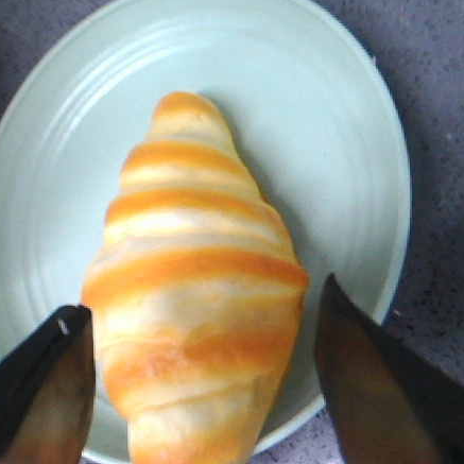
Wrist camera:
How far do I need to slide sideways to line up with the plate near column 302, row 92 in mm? Probably 40 millimetres right.
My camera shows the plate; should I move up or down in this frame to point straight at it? Head up to aim at the plate.
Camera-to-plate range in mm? Its depth is about 209 millimetres.
